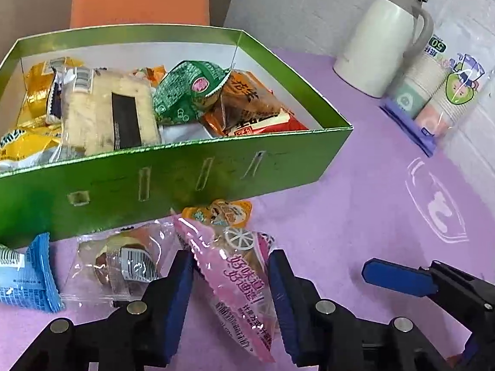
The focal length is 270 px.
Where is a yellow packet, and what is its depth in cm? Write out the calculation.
Position in the image: (223, 213)
Edges: (183, 209), (250, 214)
Apparent span = sqrt((250 - 183)**2 + (214 - 209)**2) = 67 px
True span ~ 4.5 cm
Depth = focal length * true span / apparent span = 270 * 4.5 / 67 = 18.1 cm
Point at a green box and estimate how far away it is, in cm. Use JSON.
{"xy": [113, 189], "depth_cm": 13.3}
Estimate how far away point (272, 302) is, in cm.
11.1
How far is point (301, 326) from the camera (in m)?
0.072
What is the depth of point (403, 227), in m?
0.245
